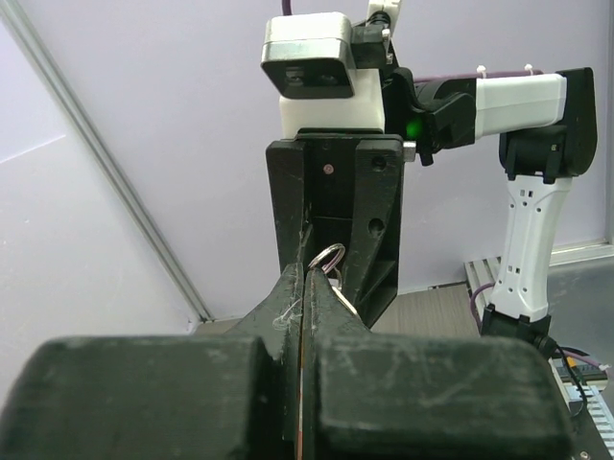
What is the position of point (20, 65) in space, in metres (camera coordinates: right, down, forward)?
(-0.568, -0.330, 0.737)

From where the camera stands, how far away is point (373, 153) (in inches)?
7.41

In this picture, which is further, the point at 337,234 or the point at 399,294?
the point at 399,294

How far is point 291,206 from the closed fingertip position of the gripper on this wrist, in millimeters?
66

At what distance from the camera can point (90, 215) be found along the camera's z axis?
2.680ft

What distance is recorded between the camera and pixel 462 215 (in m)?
0.803

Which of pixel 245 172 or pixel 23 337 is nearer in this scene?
pixel 23 337

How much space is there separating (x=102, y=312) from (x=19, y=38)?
0.573 metres

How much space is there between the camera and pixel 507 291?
1.696 ft

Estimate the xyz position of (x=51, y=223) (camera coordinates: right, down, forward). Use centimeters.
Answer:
(-50.3, -1.6, 73.1)

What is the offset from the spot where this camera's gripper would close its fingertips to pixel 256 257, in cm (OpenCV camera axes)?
(-12.6, 4.8, 80.2)

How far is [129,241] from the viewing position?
2.964ft

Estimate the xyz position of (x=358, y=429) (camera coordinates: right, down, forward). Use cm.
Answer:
(0.4, 1.6, 3.0)

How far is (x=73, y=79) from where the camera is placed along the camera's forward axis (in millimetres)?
790

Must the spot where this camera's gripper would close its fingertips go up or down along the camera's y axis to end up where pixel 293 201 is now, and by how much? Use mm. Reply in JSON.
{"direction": "up", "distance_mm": 33}

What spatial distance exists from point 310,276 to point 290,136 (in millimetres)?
121

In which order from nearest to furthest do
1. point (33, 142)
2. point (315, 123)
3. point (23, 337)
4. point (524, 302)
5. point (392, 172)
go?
point (392, 172) < point (315, 123) < point (524, 302) < point (23, 337) < point (33, 142)

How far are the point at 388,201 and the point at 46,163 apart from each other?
2.621 ft

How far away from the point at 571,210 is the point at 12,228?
1.058 metres

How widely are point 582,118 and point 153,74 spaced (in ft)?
2.404

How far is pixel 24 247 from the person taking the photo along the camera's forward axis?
2.217 ft

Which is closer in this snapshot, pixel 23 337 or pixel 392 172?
pixel 392 172

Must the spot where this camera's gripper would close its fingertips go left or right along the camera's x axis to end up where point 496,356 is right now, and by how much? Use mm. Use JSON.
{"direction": "right", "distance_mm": 19}

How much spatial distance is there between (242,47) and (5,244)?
0.550 m

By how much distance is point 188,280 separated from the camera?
1.033 m

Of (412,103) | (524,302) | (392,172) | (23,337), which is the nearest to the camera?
(392,172)

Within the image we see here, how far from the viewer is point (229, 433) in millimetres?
31
